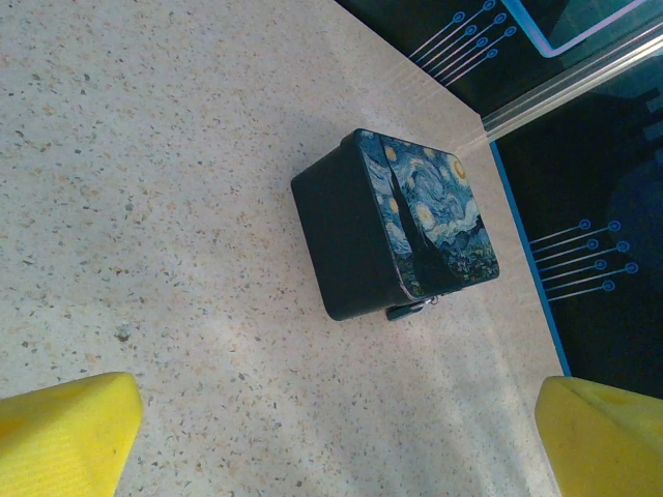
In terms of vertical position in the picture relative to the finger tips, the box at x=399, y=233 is further up.
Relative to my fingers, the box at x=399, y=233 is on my right.
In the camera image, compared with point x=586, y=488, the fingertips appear higher.
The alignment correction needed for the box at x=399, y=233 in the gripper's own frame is 42 mm to the right and 45 mm down.
